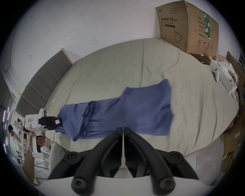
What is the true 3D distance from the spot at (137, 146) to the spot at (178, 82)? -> 30.8 cm.
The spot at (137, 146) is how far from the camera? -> 6.0 cm.
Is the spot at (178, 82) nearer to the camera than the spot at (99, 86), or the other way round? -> The spot at (178, 82).
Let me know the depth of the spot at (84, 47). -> 84.4 cm.
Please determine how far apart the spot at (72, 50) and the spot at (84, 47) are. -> 23.5 cm.
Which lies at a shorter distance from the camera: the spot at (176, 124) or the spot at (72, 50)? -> The spot at (176, 124).
